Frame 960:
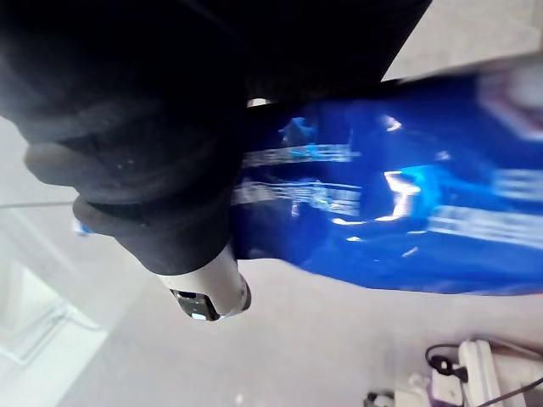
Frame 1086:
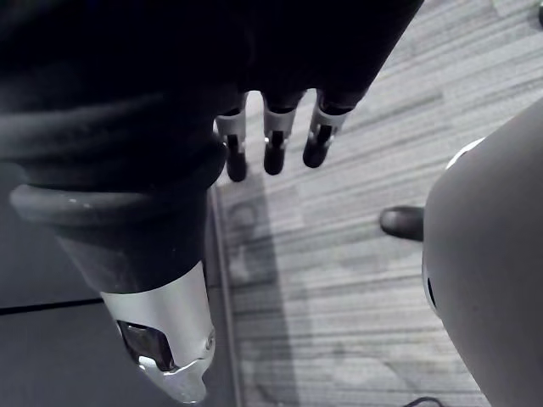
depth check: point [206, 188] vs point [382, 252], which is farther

Point [382, 252].

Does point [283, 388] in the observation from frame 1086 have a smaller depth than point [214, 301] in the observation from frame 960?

No.

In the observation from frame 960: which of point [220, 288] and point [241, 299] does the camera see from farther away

Point [241, 299].

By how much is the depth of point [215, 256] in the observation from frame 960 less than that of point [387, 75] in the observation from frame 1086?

21.5 in.

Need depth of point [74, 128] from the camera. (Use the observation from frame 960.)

1.6 in.

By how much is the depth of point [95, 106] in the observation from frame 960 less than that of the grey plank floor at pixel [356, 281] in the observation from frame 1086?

21.4 in.

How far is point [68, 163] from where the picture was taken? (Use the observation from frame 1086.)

1.8 in.

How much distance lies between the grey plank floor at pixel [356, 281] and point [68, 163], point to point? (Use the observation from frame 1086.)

24.1 in.

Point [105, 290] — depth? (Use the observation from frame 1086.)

2.6 in.

